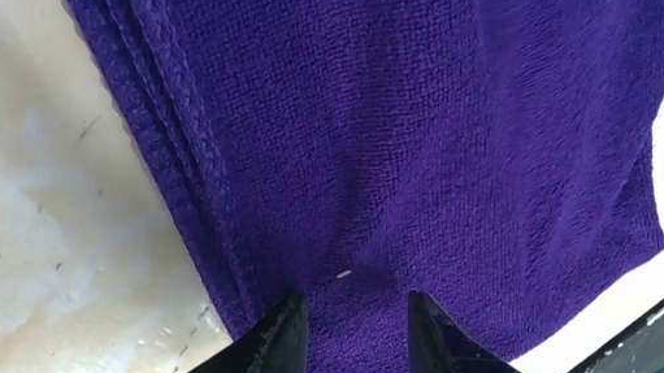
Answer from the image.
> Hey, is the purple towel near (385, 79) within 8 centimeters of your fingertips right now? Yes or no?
yes
